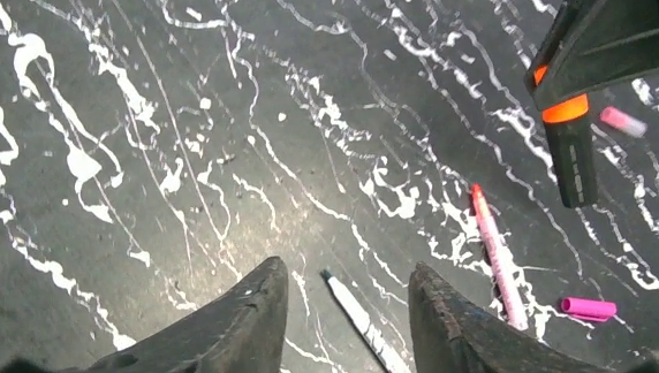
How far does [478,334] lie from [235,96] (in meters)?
0.27

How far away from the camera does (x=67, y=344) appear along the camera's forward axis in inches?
10.08

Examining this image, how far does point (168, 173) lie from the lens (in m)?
0.30

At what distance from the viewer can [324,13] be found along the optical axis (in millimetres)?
370

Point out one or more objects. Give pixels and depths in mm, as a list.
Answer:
- black pen [574,165]: 314 mm

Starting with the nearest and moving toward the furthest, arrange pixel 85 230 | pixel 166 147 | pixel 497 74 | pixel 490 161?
pixel 85 230
pixel 166 147
pixel 490 161
pixel 497 74

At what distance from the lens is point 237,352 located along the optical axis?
0.09 meters

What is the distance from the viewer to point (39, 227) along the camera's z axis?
27.0 centimetres

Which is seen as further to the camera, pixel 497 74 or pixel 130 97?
pixel 497 74

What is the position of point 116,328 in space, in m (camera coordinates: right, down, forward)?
(-0.112, 0.075, 0.265)

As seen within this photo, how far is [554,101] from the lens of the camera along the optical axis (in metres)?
0.29

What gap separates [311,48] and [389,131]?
0.263 ft

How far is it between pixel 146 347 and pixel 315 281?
22.4 centimetres

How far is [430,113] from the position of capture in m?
0.37

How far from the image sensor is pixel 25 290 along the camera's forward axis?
258mm

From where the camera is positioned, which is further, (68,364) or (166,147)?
(166,147)

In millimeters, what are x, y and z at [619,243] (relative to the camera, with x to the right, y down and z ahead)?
(234, 46, 388)

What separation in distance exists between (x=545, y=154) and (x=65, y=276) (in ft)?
1.13
